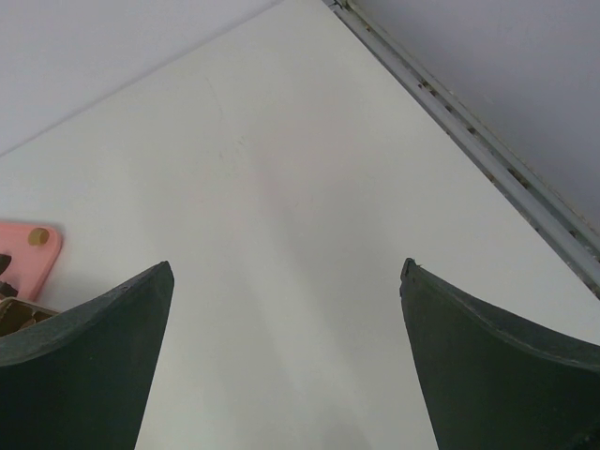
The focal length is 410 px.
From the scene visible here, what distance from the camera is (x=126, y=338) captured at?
104mm

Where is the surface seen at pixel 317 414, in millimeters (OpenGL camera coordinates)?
(15, -165, -351)

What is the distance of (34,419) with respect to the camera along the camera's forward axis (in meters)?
0.067

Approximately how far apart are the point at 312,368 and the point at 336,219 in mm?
157

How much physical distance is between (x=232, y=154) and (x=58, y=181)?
0.290 m

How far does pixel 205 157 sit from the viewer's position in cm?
53.8

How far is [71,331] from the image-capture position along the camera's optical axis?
0.270ft

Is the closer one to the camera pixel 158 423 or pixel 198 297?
pixel 158 423

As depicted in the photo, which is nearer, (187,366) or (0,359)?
(0,359)

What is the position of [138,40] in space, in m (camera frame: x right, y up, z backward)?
(-0.255, 0.291, -0.627)

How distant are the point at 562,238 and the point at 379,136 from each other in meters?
0.217

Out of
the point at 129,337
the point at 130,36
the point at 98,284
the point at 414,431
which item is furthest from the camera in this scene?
the point at 130,36

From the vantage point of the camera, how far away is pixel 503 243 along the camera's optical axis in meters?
0.381

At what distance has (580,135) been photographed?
1.211ft

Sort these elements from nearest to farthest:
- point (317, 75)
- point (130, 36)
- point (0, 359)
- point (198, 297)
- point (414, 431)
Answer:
point (0, 359) < point (414, 431) < point (198, 297) < point (317, 75) < point (130, 36)

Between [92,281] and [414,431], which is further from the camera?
[92,281]

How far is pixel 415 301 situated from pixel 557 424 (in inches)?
2.66

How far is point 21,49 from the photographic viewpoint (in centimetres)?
57.1

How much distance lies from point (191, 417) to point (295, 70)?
45.8cm

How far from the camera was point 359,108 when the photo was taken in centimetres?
51.0

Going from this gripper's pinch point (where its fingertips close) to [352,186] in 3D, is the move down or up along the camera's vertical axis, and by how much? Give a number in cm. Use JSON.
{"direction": "up", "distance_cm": 6.1}

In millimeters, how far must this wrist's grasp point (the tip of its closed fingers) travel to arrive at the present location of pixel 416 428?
251

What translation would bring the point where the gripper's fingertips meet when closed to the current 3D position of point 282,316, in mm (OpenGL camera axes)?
(-12, -74, -253)

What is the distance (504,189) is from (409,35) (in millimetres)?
257

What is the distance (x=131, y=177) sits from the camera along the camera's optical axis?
0.561m

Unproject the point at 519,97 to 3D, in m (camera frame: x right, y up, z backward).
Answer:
(0.224, 0.131, -0.415)

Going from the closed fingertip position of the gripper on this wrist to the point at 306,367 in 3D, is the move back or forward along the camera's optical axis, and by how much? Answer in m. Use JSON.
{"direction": "forward", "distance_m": 0.224}
